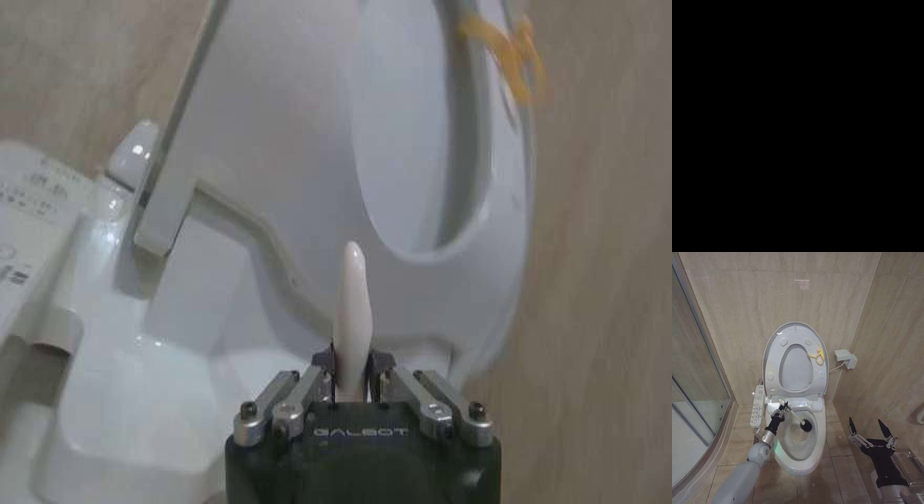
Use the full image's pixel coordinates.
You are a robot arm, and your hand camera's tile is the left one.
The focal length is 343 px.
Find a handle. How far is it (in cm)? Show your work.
Pixel: (352, 298)
Edges: (334, 321), (372, 321)
Span in pixels = 372 - 334 = 38 px
Actual span ≈ 2.0 cm
Depth = focal length · actual span / span in pixels = 343 · 2.0 / 38 = 18.1 cm
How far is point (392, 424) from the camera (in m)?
0.128
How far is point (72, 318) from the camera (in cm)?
21.4
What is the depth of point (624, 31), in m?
0.682
